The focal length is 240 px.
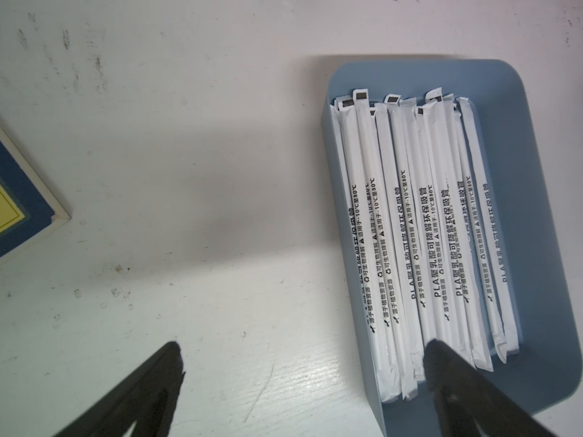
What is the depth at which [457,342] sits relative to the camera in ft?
0.687

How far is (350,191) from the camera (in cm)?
20.7

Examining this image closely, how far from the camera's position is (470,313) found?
0.210m

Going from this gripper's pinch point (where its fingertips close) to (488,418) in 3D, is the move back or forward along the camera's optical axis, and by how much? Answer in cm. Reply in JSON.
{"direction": "back", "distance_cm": 3.2}

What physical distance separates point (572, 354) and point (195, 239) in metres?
0.324

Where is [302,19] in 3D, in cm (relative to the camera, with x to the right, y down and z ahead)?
(1.1, -16.9, 21.9)

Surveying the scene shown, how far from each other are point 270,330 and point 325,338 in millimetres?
46

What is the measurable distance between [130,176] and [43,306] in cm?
9.5

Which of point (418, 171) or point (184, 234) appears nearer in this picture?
point (184, 234)

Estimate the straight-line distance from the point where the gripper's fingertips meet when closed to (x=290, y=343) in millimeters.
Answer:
108

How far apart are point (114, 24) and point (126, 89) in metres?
0.049

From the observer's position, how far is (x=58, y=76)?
18.6 cm

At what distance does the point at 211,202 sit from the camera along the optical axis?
194mm

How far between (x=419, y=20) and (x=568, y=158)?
0.736ft

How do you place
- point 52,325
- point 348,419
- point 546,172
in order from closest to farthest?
point 52,325, point 348,419, point 546,172

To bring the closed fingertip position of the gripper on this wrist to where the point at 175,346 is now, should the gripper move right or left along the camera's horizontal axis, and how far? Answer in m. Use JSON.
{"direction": "left", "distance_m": 0.049}

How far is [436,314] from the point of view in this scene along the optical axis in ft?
0.678

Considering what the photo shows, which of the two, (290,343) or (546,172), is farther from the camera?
(546,172)

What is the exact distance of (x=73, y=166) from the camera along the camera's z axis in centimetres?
18.3

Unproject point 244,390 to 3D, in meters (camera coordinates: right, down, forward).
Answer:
(-0.034, 0.120, 0.187)

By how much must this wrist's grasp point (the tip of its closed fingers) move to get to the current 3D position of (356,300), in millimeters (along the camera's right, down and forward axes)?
(44, 10, 92)

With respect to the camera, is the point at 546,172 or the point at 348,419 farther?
the point at 546,172

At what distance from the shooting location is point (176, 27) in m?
0.202

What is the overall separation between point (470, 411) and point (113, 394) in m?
0.102

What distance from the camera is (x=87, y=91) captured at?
0.188 meters

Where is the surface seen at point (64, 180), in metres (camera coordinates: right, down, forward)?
(-0.156, -0.025, 0.181)

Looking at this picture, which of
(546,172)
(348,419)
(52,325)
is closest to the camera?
(52,325)
